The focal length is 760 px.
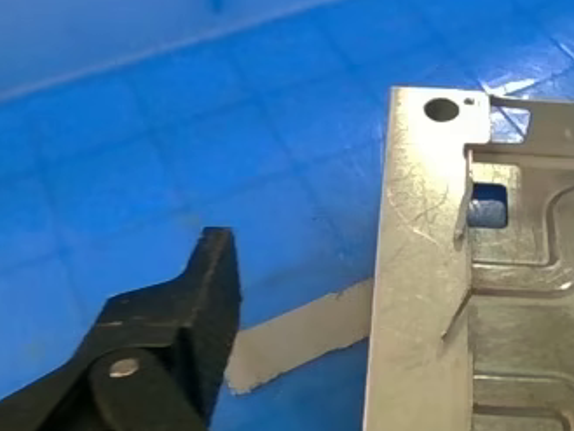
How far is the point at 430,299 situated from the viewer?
0.21 metres

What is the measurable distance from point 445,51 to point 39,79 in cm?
18.3

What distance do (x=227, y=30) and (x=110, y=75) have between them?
5.8cm

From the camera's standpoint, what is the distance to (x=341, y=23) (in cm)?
36.5

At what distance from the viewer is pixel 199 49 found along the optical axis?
0.36 meters

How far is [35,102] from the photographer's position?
34.8cm

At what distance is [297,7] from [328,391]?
202 mm

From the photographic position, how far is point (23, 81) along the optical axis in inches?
13.72

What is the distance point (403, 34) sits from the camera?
0.36m

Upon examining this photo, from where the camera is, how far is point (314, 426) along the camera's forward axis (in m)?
0.24

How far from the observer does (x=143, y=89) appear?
13.67 inches

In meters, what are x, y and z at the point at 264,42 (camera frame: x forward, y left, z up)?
(0.361, 0.009, 0.081)

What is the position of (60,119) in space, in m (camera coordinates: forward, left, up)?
(0.340, 0.096, 0.041)

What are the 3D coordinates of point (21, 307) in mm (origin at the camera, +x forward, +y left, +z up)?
(279, 91, -32)

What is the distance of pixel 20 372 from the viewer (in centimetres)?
26.2

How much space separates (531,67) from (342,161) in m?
0.10
